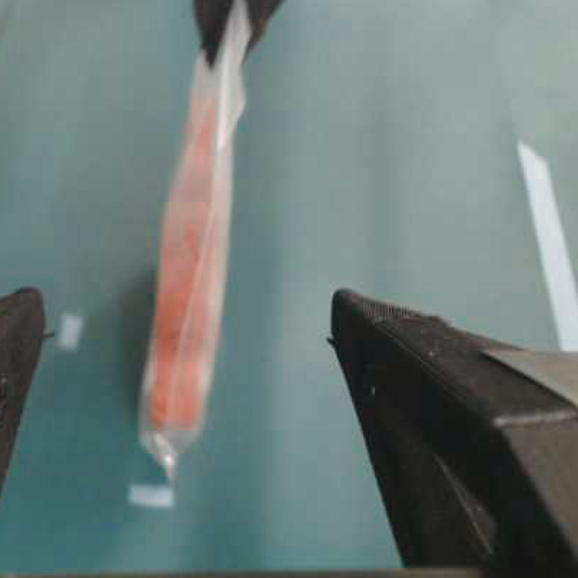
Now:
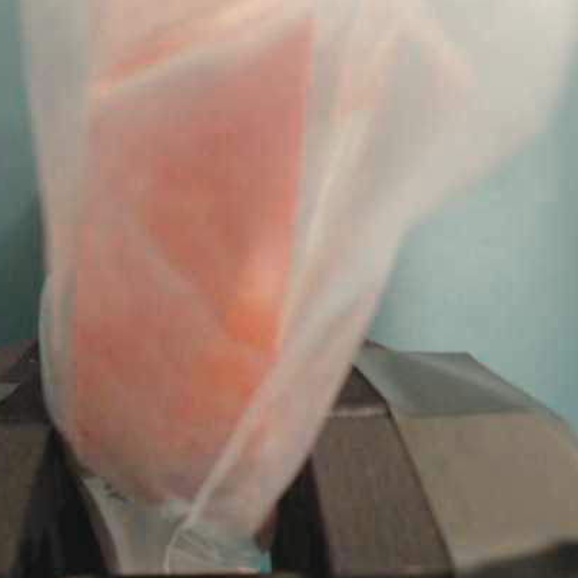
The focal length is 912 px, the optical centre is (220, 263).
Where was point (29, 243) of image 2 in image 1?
[118, 297]
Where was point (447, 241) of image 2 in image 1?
[307, 307]
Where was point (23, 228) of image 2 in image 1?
[115, 290]
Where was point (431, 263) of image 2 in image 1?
[299, 316]
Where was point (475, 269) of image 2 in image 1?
[319, 320]
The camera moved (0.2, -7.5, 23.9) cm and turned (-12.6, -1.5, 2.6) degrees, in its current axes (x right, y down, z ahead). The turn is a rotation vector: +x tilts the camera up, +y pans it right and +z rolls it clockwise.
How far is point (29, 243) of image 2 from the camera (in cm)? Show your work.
Same point in image 1: (118, 297)
Lens distortion: small
Without the rotation = (118, 297) rotated by (12.6, 1.5, -2.6) degrees = (138, 99)
Disparity in y = 99 - 243 = -144 px
Pixels from centre = 99 - 263 = -164 px
Depth = (focal length * move down - pixels from centre * move ahead) / disparity = (912 * (-7.5) - (-164) * 23.9) / (-144) = (-6840 - (-3919.6)) / (-144) = -2920.4 / (-144) = 20.3 cm
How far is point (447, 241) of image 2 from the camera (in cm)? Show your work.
Same point in image 1: (307, 307)
Lens distortion: small
Without the rotation = (307, 307) rotated by (12.6, 1.5, -2.6) degrees = (330, 100)
Disparity in y = 100 - 241 = -141 px
Pixels from centre = 100 - 263 = -163 px
Depth = (focal length * move down - pixels from centre * move ahead) / disparity = (912 * (-7.5) - (-163) * 23.9) / (-141) = (-6840 - (-3895.7)) / (-141) = -2944.3 / (-141) = 20.9 cm
